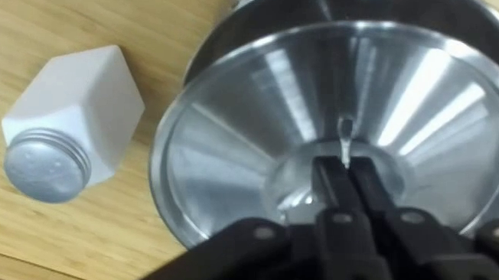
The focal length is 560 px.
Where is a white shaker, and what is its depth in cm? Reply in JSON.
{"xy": [72, 118], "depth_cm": 20.6}
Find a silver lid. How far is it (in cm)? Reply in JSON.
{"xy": [48, 167], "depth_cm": 20.5}
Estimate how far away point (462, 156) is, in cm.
17.1
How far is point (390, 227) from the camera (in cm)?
12.6
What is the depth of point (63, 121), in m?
0.21
